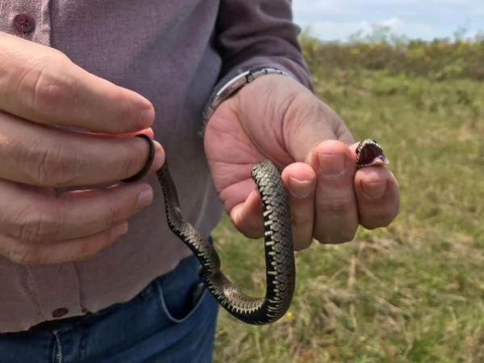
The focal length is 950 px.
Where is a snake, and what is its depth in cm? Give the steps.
Pixel: (271, 238)
Edges: (201, 272), (380, 149)
Span in pixels = sqrt((380 - 201)**2 + (272 - 149)**2) = 217 px
True span ~ 10.4 cm
Depth = focal length * true span / span in pixels = 950 * 10.4 / 217 = 45.5 cm
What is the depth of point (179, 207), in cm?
50.3
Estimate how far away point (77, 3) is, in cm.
43.0
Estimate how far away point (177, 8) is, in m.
0.465
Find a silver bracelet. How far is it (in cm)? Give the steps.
Pixel: (234, 89)
Edges: (202, 113), (273, 67)
Span in pixels = sqrt((273 - 202)**2 + (113 - 67)**2) = 85 px
True span ~ 4.4 cm
Depth = focal length * true span / span in pixels = 950 * 4.4 / 85 = 49.2 cm
